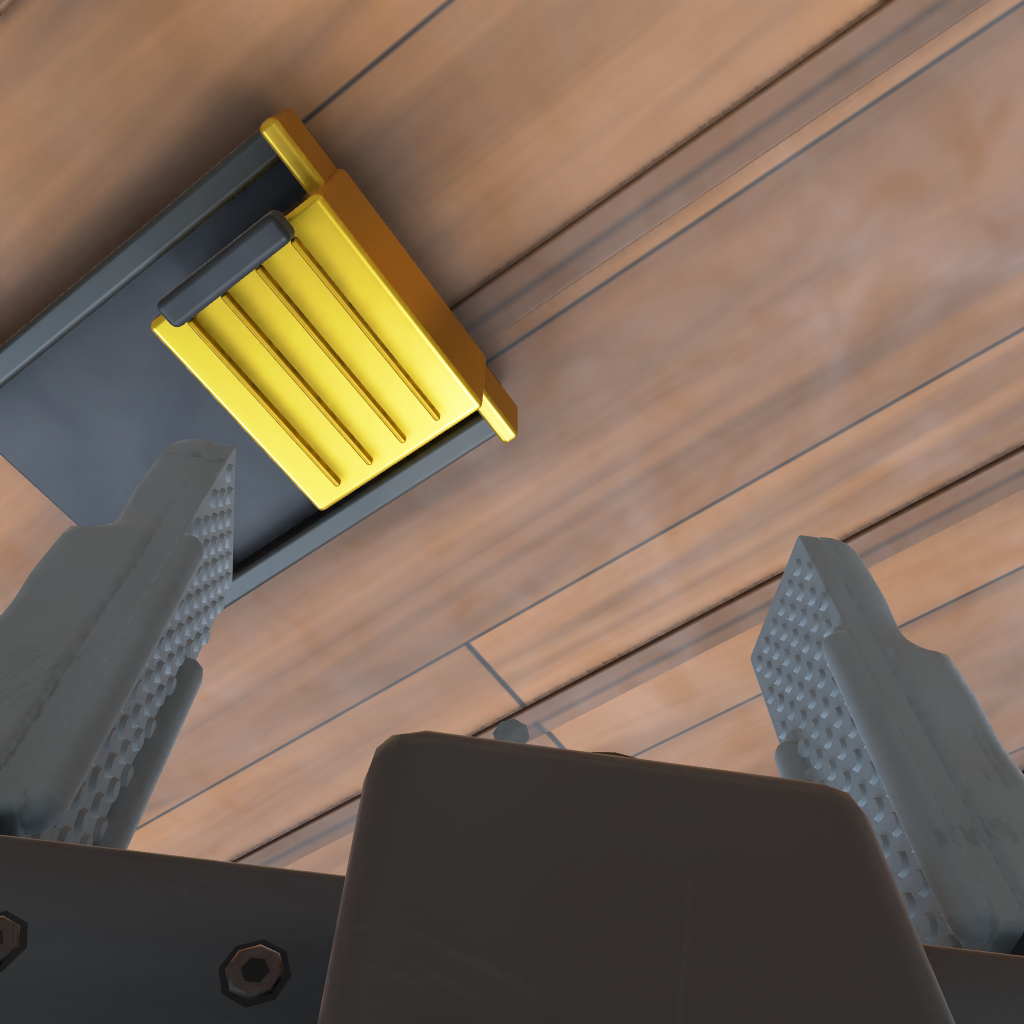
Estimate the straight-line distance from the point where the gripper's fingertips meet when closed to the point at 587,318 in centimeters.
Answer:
15.3

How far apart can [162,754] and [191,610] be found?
0.02 metres

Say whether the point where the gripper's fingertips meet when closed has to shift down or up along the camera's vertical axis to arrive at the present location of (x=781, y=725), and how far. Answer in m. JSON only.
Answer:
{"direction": "down", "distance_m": 0.027}

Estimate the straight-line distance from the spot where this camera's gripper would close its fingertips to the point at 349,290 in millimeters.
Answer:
109

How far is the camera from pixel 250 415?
0.25 m

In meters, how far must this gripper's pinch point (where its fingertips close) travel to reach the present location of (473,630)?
0.20

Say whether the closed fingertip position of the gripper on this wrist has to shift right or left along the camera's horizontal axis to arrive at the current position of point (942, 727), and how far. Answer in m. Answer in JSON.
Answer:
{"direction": "right", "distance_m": 0.055}

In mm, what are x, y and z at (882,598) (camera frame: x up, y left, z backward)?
(-13, -57, -141)

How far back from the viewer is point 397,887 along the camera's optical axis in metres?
0.04

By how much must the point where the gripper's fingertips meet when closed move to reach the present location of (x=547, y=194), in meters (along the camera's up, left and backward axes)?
(0.104, -0.011, -0.115)

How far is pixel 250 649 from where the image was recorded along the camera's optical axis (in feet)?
1.18

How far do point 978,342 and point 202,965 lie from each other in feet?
0.99

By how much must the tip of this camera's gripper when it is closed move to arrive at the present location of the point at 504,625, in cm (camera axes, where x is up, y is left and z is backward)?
(-3.6, 0.3, -19.6)

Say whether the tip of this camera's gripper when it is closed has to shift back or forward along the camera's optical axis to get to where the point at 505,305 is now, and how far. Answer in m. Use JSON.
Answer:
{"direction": "forward", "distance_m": 0.129}

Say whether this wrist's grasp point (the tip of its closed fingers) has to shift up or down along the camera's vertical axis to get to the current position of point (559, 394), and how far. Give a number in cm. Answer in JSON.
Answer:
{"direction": "up", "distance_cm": 4.8}

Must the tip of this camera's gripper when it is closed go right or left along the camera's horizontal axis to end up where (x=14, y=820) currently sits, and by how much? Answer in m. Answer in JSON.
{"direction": "left", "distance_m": 0.045}

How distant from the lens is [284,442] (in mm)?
256

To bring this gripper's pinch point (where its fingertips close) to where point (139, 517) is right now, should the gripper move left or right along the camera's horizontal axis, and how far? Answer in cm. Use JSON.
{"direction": "left", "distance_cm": 5.1}

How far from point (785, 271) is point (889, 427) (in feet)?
0.23

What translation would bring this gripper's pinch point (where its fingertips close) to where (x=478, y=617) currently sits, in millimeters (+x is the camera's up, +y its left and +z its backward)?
(-33, 13, -194)
